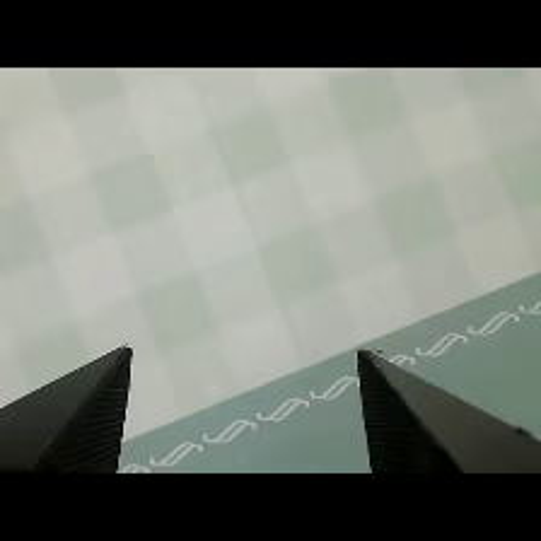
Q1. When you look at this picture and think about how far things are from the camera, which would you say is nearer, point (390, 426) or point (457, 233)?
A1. point (390, 426)

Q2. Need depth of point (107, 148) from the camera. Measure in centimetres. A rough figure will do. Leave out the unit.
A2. 35

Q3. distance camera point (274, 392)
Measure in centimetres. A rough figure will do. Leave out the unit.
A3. 35

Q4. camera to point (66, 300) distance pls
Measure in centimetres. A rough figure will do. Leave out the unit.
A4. 35

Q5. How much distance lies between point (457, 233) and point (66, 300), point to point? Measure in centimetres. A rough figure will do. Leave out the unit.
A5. 24

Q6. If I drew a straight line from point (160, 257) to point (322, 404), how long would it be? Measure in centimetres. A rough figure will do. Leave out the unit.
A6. 13

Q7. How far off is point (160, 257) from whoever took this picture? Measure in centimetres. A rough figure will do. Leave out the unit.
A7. 35

